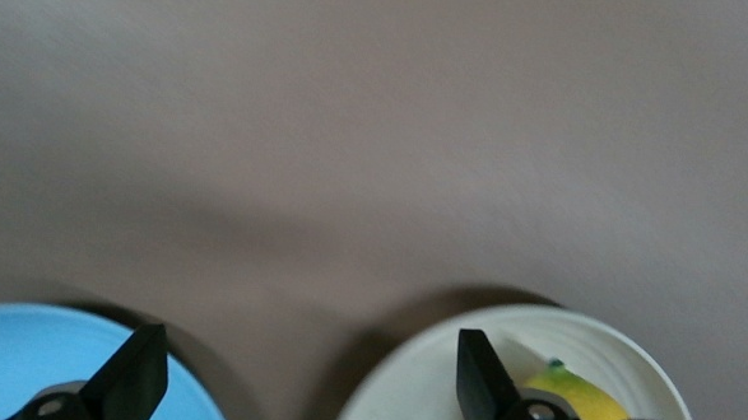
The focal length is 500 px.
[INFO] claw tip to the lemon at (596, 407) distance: 156 mm
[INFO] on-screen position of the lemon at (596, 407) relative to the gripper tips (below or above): below
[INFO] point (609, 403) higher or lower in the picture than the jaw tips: lower
